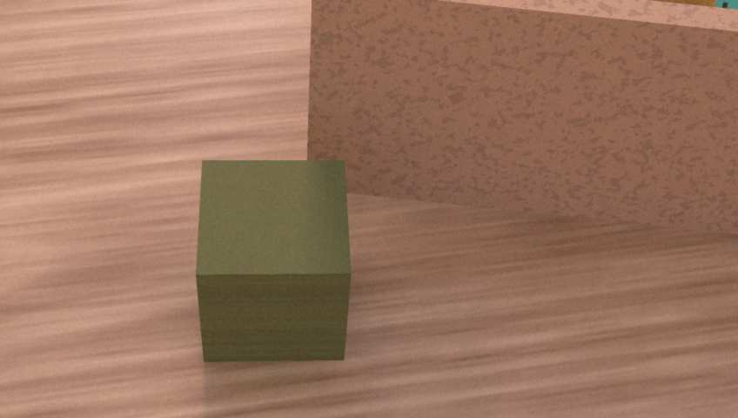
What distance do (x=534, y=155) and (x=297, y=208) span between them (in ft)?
0.248

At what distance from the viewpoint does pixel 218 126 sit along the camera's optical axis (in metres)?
0.348

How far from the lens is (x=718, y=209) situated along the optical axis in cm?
32.5

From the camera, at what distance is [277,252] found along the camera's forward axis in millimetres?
269

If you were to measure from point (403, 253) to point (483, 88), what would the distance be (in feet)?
0.178

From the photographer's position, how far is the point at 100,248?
1.031ft

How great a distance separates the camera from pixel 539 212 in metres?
0.333

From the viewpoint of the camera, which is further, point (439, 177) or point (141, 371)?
point (439, 177)

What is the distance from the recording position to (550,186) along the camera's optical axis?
1.063 feet

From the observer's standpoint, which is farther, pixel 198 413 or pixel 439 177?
pixel 439 177

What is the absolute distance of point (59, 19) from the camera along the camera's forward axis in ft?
1.236

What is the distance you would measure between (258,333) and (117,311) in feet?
0.142

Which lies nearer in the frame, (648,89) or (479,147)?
(648,89)

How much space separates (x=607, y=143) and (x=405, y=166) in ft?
0.189

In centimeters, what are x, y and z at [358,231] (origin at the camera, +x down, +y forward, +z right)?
(0.6, 32.4, -0.3)

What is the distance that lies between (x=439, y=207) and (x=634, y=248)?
5.8 cm

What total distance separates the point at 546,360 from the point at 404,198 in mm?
67

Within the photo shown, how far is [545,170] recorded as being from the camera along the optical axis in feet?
1.047

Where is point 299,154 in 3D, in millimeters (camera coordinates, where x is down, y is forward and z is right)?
(-17, 343, -21)

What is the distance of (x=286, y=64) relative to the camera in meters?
0.369

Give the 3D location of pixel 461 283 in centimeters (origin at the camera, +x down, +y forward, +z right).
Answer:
(2.1, 31.4, 2.6)
